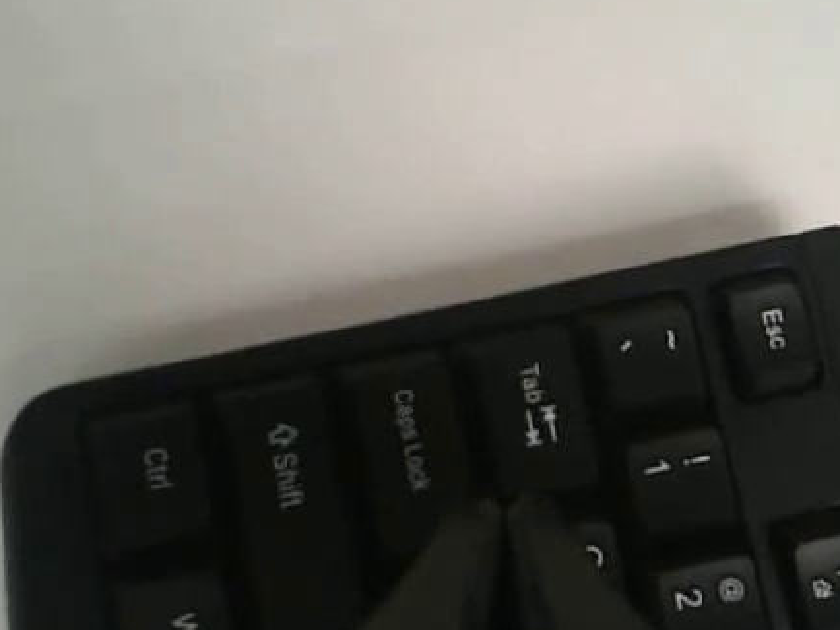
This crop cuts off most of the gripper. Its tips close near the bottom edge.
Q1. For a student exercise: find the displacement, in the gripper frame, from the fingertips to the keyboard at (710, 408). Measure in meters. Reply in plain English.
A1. Estimate: 0.032 m to the right, 0.015 m up and 0.031 m forward.

